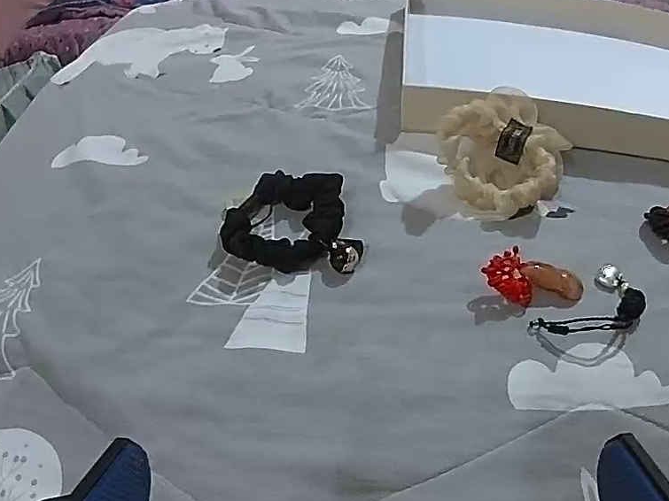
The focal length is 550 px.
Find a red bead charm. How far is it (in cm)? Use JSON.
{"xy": [505, 266], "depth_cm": 25.1}
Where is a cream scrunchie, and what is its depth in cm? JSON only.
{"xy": [501, 187], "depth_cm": 29.5}
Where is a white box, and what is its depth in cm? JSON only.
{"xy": [624, 79], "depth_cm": 41.0}
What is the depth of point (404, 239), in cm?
28.0
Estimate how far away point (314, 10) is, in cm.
48.5
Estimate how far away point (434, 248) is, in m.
0.276
